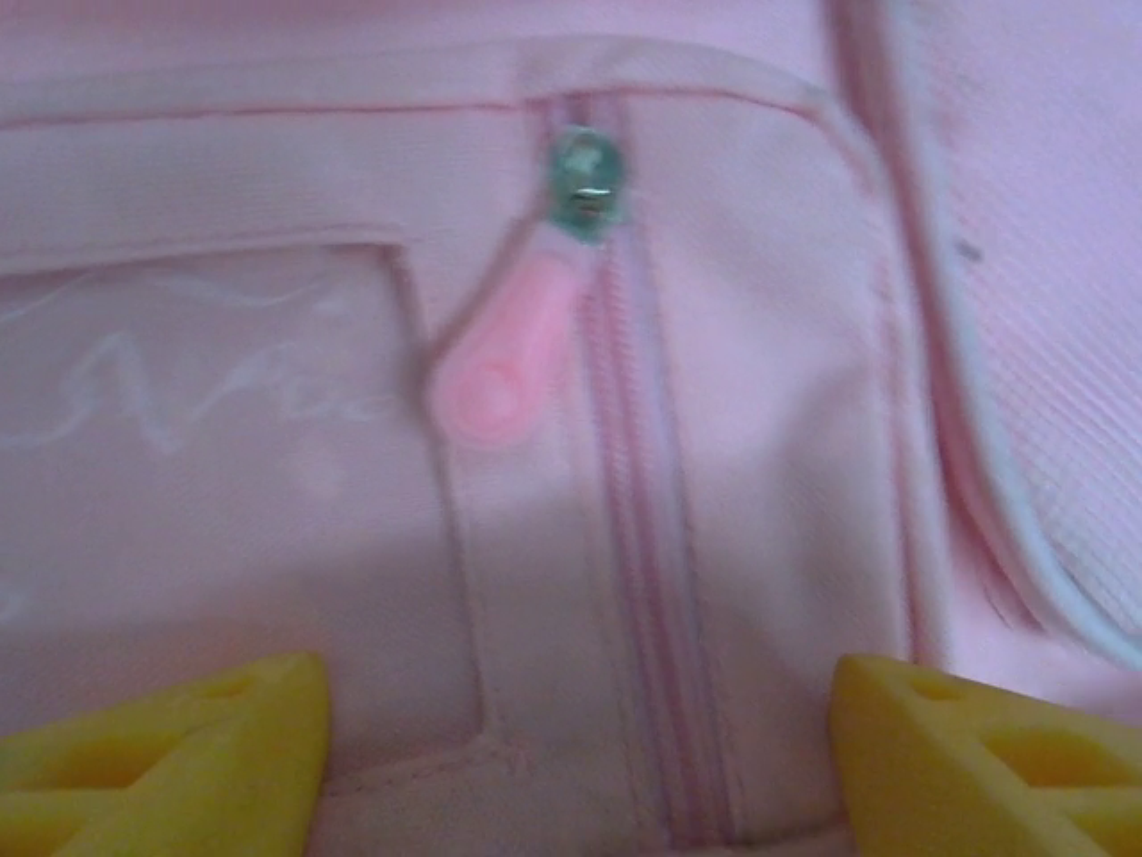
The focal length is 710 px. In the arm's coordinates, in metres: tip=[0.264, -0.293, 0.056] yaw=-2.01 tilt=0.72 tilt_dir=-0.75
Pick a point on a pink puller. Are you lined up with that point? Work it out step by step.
Pink puller: at (486, 375)
Where the gripper would land, going straight down: (575, 688)
Error right in the picture ≈ -0.014 m
Error up in the picture ≈ 0.040 m
Picture right, in the arm's axes = (cos(yaw), sin(yaw)) = (cos(-2.01), sin(-2.01)) = (-0.425, -0.905)
Picture up, in the arm's axes = (-sin(yaw), cos(yaw)) = (0.905, -0.425)
Move = error right * picture right + error up * picture up = -0.014 * (-0.425, -0.905) + 0.040 * (0.905, -0.425) = (0.042, -0.004) m
Target = tip + move = (0.264, -0.293) + (0.042, -0.004) = (0.306, -0.297) m
Distance to move = sqrt(0.042^2 + (-0.004)^2) = 0.042 m
Lined up (within 0.02 m)? 0.042 >= 0.02, so no
